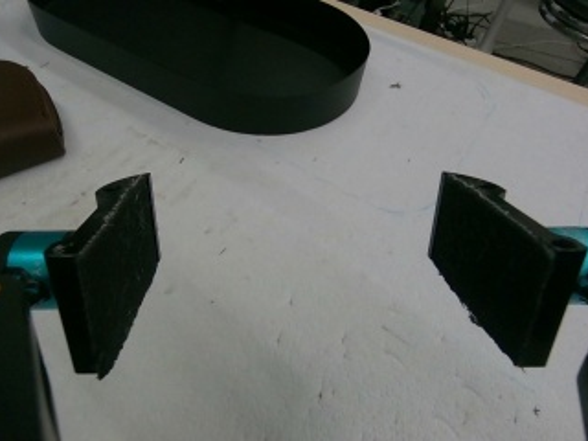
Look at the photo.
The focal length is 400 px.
### Which one's further back, the point at (390, 199) or the point at (456, 83)?
the point at (456, 83)

### The point at (56, 289): more than 3 centimetres from the lens or not? Answer yes or no.
yes

### How far off is the point at (228, 50) from whoever took this picture?
32 centimetres

### Is the point at (96, 368) nearer to the point the photo was taken from than the point at (410, 379)? Answer yes or no.
yes

### How far is the point at (32, 101) from me, looking through this camera?
21 centimetres

